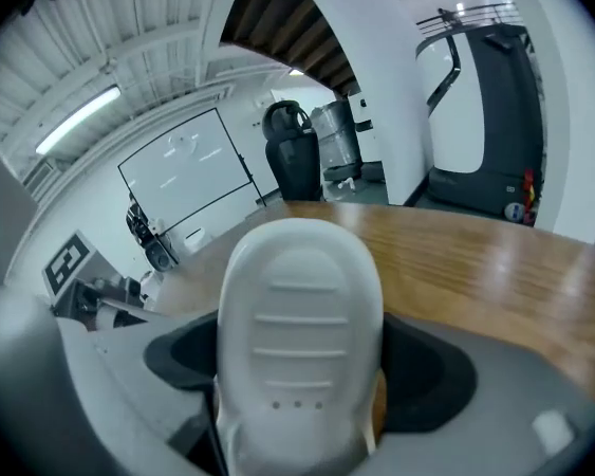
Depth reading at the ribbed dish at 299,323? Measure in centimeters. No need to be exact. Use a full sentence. The camera is separated from the ribbed dish at 299,323 by 8 cm.
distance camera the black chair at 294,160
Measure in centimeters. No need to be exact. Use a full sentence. The depth of the black chair at 294,160 is 72 cm.
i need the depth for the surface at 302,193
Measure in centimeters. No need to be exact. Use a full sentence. By my estimate, the surface at 302,193 is 81 cm from the camera.
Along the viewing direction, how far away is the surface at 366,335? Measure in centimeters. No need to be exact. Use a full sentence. Measured from the camera, the surface at 366,335 is 8 cm away.
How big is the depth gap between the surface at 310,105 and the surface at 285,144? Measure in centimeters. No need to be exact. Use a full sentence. Along the optical axis, the surface at 310,105 is offset behind the surface at 285,144 by 234 cm.
